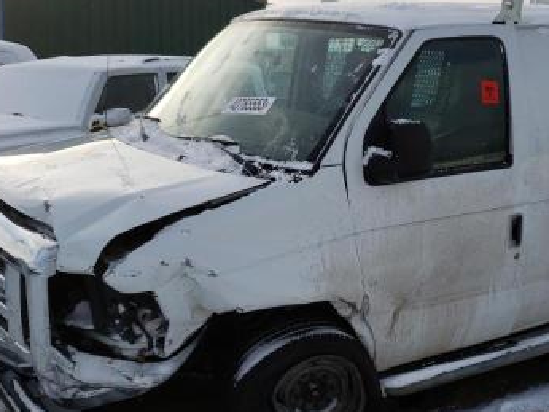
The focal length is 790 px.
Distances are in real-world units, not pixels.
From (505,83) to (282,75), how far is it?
3.71 ft

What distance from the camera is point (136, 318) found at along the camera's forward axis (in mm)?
3146

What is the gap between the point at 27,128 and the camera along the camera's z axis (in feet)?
23.5

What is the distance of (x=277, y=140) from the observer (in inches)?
144

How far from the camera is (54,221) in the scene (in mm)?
3168

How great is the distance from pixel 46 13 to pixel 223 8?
5.33m

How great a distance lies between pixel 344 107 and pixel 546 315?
1.76 metres

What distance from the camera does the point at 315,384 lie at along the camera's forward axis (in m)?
3.57

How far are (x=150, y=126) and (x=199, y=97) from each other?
317mm

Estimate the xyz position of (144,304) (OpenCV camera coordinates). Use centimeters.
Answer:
(-50, 39, 312)

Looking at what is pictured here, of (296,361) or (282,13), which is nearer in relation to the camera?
(296,361)

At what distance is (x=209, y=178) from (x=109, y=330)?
75 cm

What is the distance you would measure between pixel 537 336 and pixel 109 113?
2.90m

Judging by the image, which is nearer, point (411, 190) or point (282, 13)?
point (411, 190)

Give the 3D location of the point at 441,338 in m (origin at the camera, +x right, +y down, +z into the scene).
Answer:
(0.84, 0.66, 3.86)

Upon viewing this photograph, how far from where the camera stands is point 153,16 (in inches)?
717

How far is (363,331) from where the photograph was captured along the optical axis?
3593 millimetres

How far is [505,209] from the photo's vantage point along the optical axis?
12.8ft

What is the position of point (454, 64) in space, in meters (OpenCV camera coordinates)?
(0.88, -0.70, 3.83)

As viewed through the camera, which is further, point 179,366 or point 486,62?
point 486,62

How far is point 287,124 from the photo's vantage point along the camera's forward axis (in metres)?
3.71
